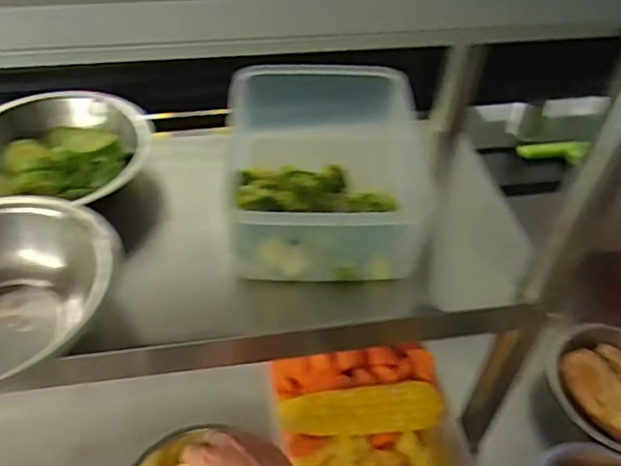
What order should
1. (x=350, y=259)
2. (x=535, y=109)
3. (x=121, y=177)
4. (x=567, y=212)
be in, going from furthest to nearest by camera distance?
1. (x=535, y=109)
2. (x=121, y=177)
3. (x=350, y=259)
4. (x=567, y=212)

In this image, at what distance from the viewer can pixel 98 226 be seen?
0.448 metres

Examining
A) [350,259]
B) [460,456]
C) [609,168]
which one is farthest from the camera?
[460,456]

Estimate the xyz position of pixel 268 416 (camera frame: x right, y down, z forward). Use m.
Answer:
(-0.049, 0.213, 0.649)

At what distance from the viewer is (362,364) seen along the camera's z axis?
0.652 meters

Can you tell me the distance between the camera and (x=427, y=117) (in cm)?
65.7

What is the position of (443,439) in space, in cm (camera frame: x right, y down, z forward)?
(15.0, 23.3, 63.2)

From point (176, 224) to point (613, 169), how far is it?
0.416m

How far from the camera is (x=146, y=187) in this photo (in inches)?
24.87

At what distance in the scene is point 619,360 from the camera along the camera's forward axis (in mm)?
712

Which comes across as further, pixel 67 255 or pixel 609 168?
pixel 67 255

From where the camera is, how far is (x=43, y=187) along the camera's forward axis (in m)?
0.507

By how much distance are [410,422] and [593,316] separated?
461 mm

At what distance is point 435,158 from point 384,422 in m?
0.312

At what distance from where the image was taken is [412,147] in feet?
1.909

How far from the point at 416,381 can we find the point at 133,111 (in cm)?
42.7

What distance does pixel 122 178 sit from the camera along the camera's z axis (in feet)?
1.699

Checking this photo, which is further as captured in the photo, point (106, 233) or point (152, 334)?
point (152, 334)

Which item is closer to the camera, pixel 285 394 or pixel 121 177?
pixel 121 177

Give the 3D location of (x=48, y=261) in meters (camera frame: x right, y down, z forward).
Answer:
(-0.213, 0.023, 0.454)

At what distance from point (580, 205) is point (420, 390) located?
0.970 feet

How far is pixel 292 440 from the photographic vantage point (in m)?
0.625

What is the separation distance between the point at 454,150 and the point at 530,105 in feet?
0.750
